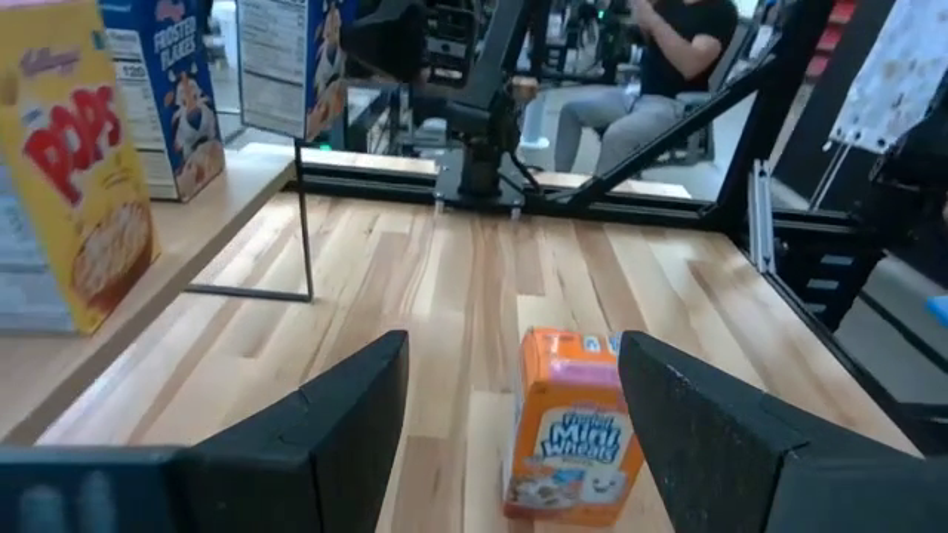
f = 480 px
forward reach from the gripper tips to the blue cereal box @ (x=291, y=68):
18.7 centimetres.
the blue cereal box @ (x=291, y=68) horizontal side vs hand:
Left.
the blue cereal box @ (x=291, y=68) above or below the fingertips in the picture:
Above.
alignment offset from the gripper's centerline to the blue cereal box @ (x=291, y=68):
Left: 11.3 centimetres / up: 7.0 centimetres.
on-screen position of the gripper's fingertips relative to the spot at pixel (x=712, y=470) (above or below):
Above.
